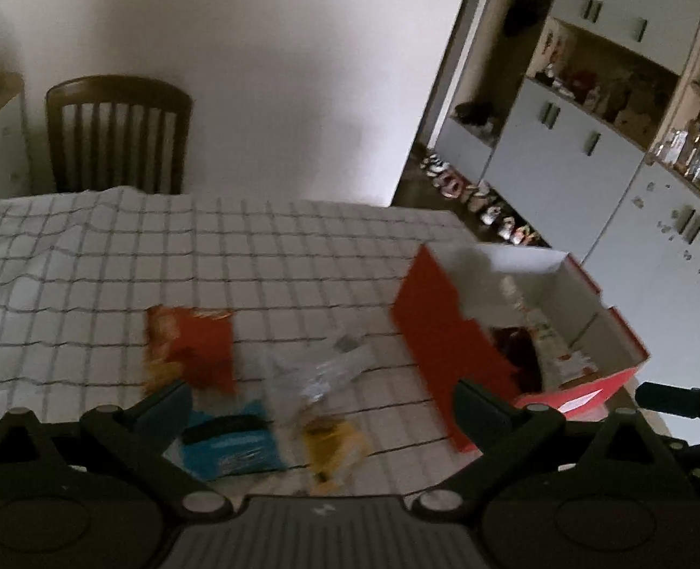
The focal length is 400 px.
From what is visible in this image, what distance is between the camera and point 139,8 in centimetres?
76.3

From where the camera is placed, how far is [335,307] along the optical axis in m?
0.48

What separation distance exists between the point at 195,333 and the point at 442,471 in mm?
262

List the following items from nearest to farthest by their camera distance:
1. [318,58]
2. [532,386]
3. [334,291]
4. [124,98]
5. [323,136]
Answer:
[532,386]
[334,291]
[124,98]
[318,58]
[323,136]

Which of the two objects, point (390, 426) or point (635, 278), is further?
point (635, 278)

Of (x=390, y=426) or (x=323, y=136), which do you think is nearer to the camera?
(x=390, y=426)

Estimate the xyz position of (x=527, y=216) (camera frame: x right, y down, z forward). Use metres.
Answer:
(1.104, -0.419, 2.319)

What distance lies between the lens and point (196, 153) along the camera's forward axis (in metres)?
1.13

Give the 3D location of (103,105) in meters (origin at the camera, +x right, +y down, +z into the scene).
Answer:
(-0.676, -0.505, 0.893)

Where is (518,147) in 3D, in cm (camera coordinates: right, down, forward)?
(108.1, -86.5, 231.1)

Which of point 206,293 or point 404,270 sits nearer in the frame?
point 206,293

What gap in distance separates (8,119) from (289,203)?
0.84 metres

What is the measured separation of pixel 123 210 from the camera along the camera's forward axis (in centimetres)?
49.7

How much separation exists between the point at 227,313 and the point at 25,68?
1049 mm

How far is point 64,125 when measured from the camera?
87.4 centimetres

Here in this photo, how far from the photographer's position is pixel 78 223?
17.35 inches

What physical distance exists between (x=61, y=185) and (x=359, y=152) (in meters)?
0.99

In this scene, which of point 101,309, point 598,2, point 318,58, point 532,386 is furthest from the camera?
point 598,2

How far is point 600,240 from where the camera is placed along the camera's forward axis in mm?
1843

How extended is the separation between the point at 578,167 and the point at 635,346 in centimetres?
187.8

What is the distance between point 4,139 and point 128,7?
468mm

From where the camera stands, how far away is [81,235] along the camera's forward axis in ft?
1.43

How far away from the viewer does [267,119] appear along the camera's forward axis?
3.741ft
